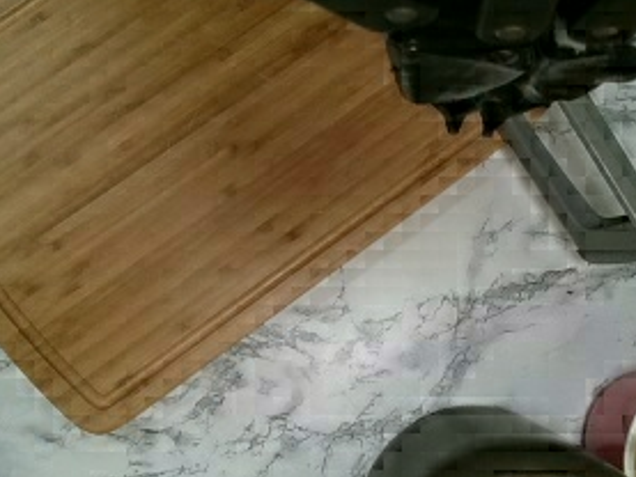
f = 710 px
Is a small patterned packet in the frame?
No.
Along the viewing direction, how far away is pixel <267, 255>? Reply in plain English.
Looks like 492 millimetres.
